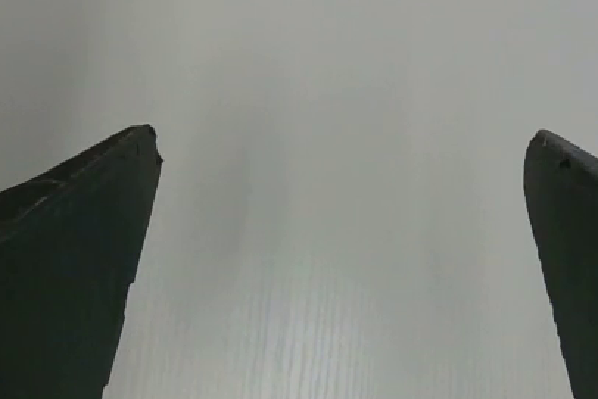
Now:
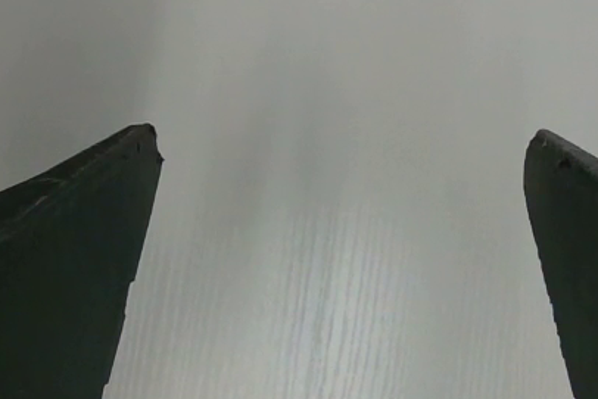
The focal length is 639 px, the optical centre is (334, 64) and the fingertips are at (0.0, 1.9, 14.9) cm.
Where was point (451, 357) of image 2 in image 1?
[406, 380]
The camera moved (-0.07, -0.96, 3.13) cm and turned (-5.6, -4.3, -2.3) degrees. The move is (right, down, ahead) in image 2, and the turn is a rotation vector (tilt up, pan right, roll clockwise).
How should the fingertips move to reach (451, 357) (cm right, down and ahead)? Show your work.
Same point in image 1: (406, 380)
Lens distortion: small
With the camera's turn undone = (406, 380) rotated by (5.6, 4.3, 2.3) degrees = (440, 312)
Disparity in y = 312 - 357 = -45 px
Pixels from centre = 312 - 64 = 248 px
Depth = (focal length * move down - pixels from centre * move ahead) / disparity = (639 * (-0.96) - 248 * 3.13) / (-45) = (-613.44 - 776.24) / (-45) = -1389.68 / (-45) = 30.9 cm
Right of the camera = (x - centre x) * depth / focal length = (451 - 334) * 30.9 / 639 = 5.7 cm
Down from the camera = (y - centre y) * depth / focal length = (357 - 64) * 30.9 / 639 = 14.2 cm
From the fingertips = (right, down, depth) - fingertips = (5.7, 14.2, 30.9) - (0.0, 1.9, 14.9) = (5.7, 12.3, 16.0) cm
Is that point where the fingertips would close? no
